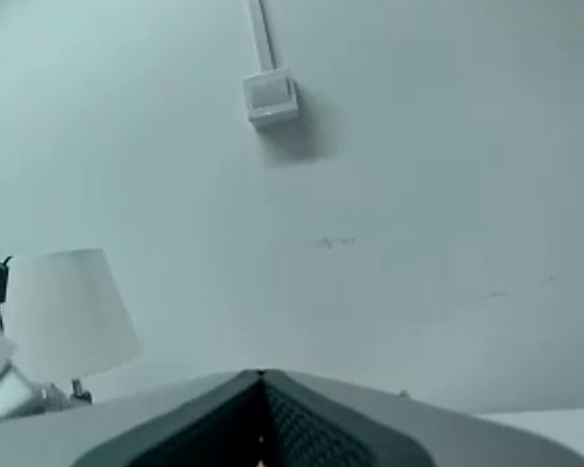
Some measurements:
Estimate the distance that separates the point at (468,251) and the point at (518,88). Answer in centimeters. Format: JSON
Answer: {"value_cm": 31.8}
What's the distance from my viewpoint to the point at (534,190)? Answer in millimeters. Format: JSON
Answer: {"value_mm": 487}
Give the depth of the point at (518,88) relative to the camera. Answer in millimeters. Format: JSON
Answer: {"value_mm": 489}
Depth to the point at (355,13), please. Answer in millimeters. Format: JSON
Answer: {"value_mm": 521}
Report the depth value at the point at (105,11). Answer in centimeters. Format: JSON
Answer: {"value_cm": 58.5}
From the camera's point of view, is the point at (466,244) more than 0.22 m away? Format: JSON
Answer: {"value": true}
